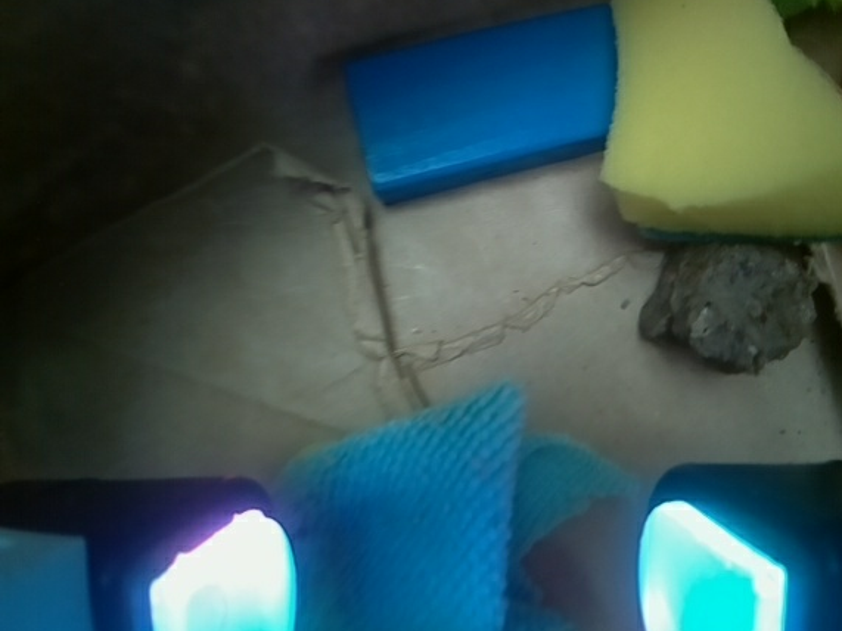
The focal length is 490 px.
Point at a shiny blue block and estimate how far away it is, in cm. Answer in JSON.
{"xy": [481, 96], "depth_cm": 10.6}
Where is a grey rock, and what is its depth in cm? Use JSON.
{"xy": [730, 304], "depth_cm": 9.6}
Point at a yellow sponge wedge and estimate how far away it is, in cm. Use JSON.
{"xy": [736, 120], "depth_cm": 7.8}
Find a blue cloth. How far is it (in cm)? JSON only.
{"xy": [426, 534], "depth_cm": 8.0}
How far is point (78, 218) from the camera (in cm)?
11.6
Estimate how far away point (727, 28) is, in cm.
7.9
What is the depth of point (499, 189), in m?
0.125
